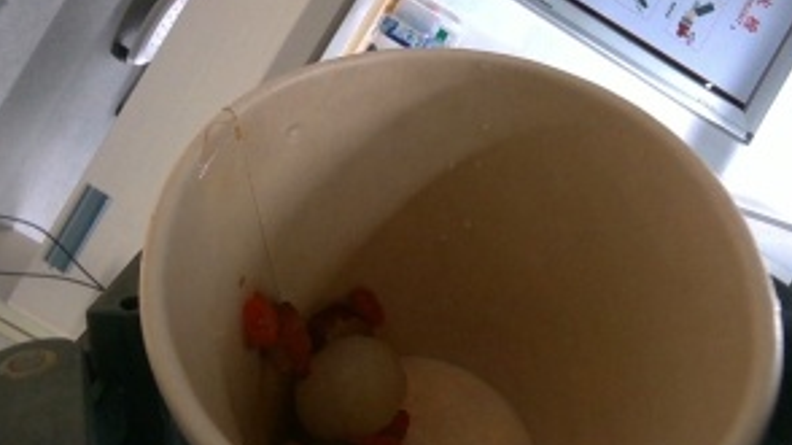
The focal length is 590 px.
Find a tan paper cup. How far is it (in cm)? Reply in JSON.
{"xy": [464, 284], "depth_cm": 13.5}
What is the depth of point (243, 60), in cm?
142.2
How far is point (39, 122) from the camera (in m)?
1.72
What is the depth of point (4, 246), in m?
1.68
